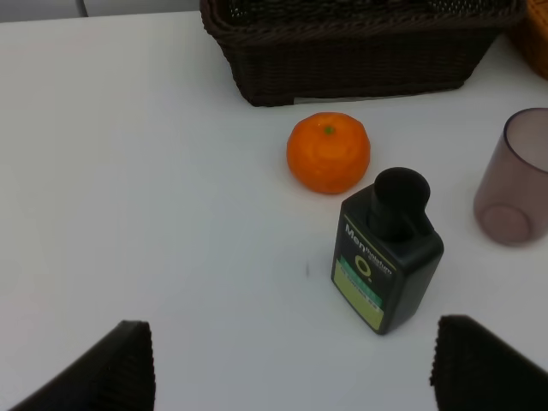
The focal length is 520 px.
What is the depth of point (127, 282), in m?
0.411
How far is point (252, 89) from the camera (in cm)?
51.4
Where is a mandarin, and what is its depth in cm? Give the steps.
Location: (327, 151)
Opposite edges: (287, 153), (370, 153)
Span in pixels = 370 − 287 = 83 px
True span ≈ 7.2 cm
Depth = focal length × true span ÷ span in pixels = 520 × 7.2 ÷ 83 = 45.1 cm
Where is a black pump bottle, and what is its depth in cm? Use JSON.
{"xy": [385, 257], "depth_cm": 31.8}
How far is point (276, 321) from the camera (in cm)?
39.3
